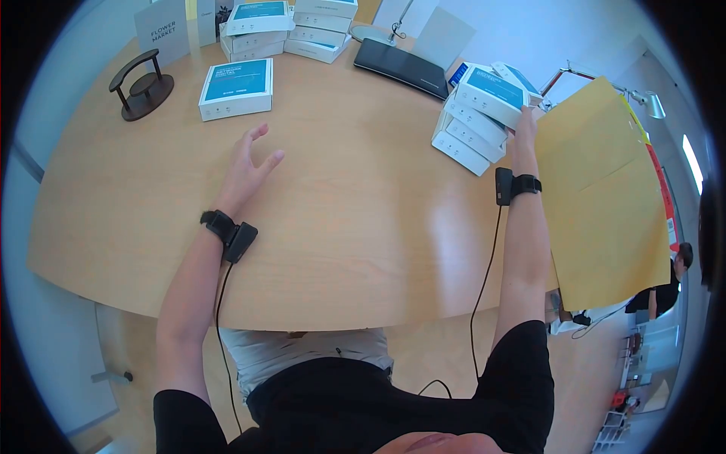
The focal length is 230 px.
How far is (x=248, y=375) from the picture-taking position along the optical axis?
0.469 meters

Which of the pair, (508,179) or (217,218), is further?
(508,179)

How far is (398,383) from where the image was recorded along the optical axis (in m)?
0.997

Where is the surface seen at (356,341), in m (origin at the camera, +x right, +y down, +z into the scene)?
(-0.010, 0.302, 0.595)

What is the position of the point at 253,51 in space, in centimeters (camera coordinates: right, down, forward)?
(-31.0, -52.4, 47.6)

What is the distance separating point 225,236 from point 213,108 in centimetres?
31.1

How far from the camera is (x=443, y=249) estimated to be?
1.819 ft

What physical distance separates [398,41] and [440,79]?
0.283 m

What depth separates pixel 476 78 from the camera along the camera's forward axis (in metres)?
0.429

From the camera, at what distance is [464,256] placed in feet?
1.896

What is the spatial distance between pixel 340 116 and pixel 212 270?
1.503ft

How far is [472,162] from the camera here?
580 millimetres

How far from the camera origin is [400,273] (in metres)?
0.452

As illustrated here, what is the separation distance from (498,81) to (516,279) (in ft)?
1.615

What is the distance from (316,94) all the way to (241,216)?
395mm

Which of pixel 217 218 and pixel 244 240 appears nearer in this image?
pixel 217 218

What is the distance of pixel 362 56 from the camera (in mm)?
607

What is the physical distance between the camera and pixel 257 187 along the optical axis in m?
0.365

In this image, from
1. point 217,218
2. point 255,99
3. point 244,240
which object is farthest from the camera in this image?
point 255,99

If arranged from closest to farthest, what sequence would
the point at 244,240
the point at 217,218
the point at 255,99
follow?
the point at 217,218 → the point at 244,240 → the point at 255,99

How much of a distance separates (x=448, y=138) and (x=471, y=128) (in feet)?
0.238

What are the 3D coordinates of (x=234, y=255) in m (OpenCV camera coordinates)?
(-0.209, 0.039, 0.348)

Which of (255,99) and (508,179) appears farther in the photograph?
(255,99)
